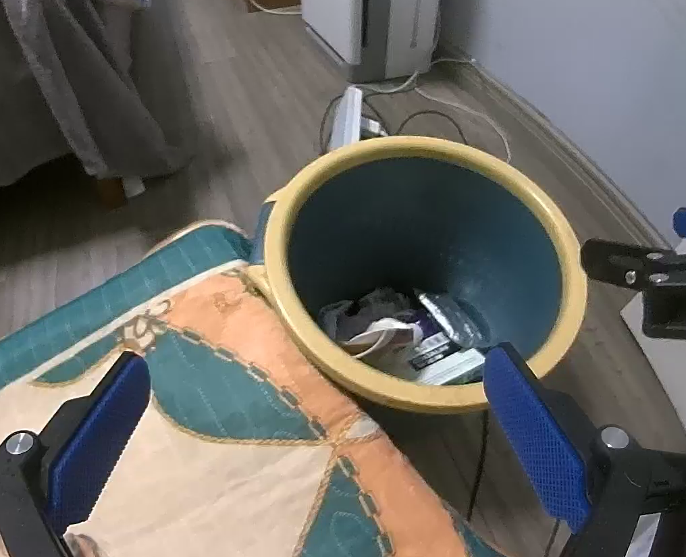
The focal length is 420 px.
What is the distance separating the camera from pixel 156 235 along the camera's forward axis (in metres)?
0.639

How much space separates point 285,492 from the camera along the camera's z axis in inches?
8.99

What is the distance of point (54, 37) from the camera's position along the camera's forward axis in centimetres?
38.4

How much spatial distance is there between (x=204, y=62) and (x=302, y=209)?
36.02 inches

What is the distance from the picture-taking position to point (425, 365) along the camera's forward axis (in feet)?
1.361

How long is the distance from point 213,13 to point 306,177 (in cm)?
133.2

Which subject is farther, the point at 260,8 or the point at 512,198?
the point at 260,8

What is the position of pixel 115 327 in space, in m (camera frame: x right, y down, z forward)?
(-0.170, 0.041, 0.280)

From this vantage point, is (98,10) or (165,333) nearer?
(165,333)

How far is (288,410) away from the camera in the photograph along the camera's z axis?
25.7 cm

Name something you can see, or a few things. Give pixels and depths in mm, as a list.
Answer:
- patterned mat [210,466]: 236 mm
- silver foil pouch [450,317]: 450 mm

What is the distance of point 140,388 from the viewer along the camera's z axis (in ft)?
0.332

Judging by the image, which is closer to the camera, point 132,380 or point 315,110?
point 132,380

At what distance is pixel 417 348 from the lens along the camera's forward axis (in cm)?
43.7

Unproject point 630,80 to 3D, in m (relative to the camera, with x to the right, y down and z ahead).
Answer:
(0.489, -0.313, 0.514)

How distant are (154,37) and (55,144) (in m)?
0.868

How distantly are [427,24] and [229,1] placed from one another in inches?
36.97

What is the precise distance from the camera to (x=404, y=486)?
0.233m
